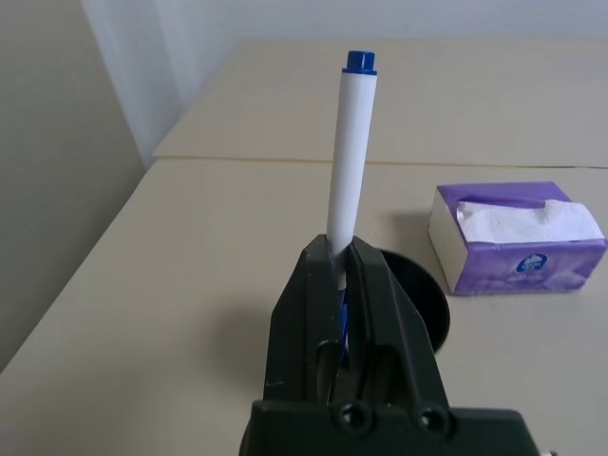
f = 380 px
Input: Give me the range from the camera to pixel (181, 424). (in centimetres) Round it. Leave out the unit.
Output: 28
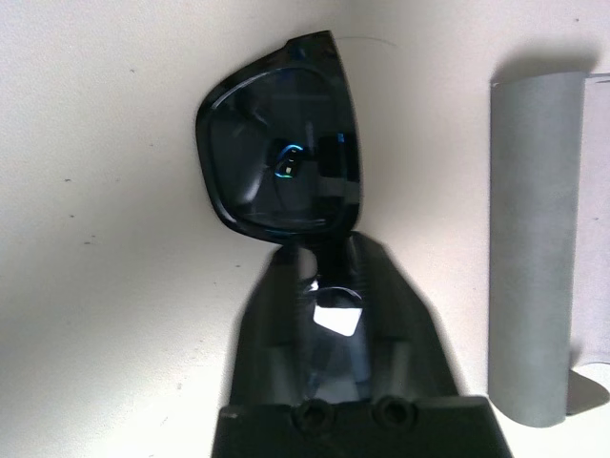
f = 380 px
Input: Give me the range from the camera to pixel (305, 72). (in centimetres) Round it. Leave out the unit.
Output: 12
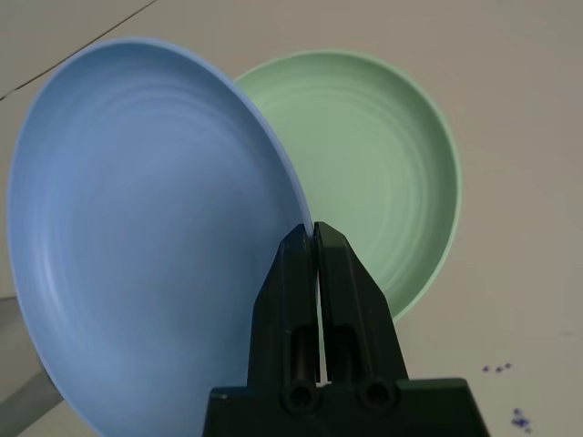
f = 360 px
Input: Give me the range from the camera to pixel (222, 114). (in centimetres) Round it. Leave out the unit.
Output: 15
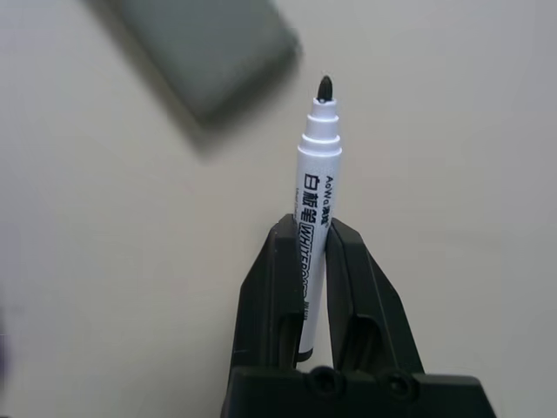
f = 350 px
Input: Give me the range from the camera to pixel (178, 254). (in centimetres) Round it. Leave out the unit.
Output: 19
